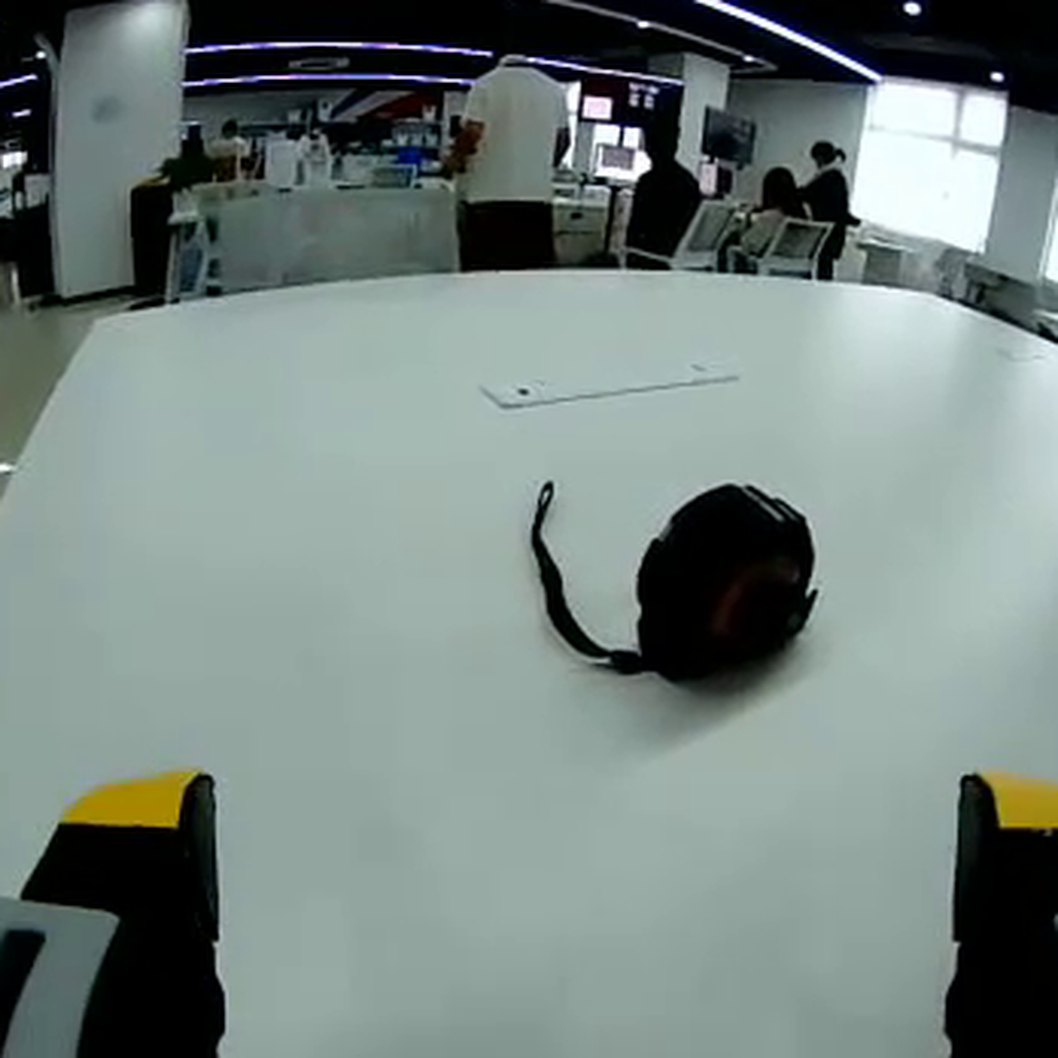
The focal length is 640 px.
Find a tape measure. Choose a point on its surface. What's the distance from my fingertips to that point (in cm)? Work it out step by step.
Where the fingertips would meet: at (632, 791), depth: about 11.6 cm
Tape measure: at (725, 576), depth: about 27.3 cm
Ahead = object depth - fingertip depth = 27.3 - 11.6 = 15.7 cm
Right of the fingertips: about 4.4 cm
Down from the fingertips: about -2.2 cm
Distance = sqrt(ahead^2 + right^2 + down^2) = sqrt(15.7^2 + 4.4^2 + (-2.2)^2) = 16.5 cm
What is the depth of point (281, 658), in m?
0.274
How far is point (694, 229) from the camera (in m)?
3.102
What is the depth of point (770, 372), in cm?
77.3
